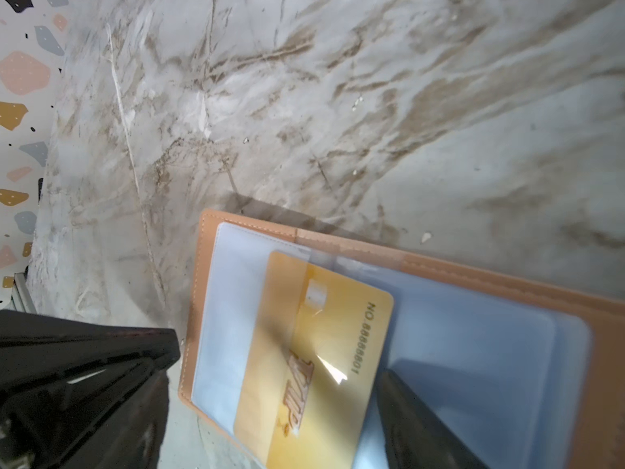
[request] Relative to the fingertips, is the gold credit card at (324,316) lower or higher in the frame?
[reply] Higher.
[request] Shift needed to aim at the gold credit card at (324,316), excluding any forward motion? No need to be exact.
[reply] Right by 2 cm and up by 1 cm.
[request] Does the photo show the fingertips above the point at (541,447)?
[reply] Yes.
